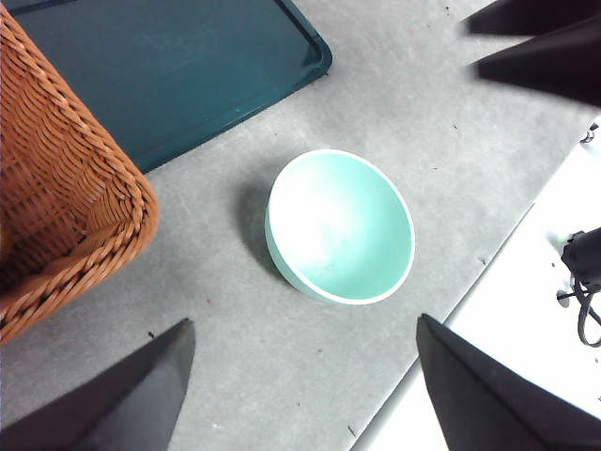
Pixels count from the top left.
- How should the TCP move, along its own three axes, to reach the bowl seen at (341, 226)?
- right 2.9 centimeters, then down 6.1 centimeters, then forward 24.7 centimeters
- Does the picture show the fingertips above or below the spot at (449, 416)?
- above
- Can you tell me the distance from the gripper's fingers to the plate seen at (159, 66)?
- 30.4 centimeters
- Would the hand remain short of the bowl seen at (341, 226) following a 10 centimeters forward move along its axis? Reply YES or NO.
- YES
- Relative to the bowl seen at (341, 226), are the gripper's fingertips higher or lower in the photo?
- lower
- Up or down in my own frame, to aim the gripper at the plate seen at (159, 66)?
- up
